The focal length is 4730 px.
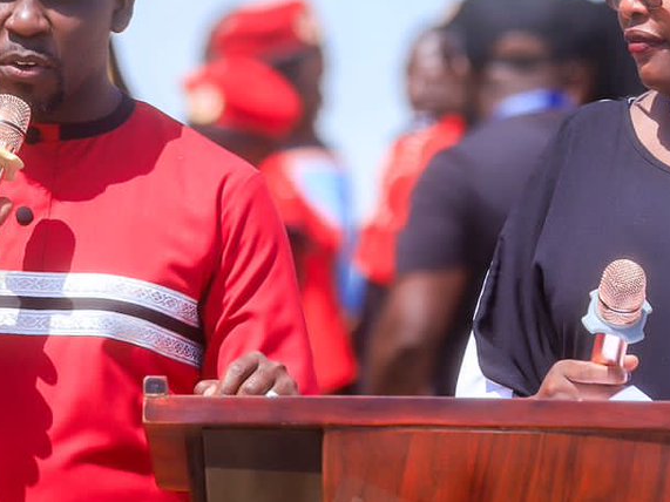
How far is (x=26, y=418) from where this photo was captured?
21.7ft

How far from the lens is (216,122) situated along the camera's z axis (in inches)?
564

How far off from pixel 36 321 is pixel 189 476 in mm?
1026

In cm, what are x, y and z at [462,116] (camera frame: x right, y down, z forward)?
(43, -45, 1591)

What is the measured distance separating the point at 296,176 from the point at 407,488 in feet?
30.9

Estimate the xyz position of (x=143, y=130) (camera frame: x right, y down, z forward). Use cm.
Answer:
(-29, -18, 705)

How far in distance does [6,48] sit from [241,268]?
470 millimetres

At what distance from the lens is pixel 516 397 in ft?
20.4

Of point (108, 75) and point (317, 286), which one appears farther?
point (317, 286)

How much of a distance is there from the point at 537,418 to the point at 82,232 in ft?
5.05

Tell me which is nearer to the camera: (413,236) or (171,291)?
(171,291)

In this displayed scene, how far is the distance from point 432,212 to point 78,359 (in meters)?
4.32

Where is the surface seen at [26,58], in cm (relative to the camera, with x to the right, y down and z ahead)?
(-44, -28, 678)

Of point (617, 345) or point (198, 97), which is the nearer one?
point (617, 345)

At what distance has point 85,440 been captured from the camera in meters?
6.61

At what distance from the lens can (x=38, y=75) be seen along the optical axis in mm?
6788

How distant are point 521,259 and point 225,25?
9.75m

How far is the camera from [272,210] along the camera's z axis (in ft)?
23.2

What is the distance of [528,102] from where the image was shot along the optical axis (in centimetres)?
1154

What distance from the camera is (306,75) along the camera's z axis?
16128 millimetres

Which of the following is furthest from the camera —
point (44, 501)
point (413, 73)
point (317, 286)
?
point (413, 73)

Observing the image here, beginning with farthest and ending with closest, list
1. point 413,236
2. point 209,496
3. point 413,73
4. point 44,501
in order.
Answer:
point 413,73 > point 413,236 > point 44,501 > point 209,496

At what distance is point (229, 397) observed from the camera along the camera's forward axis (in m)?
5.56
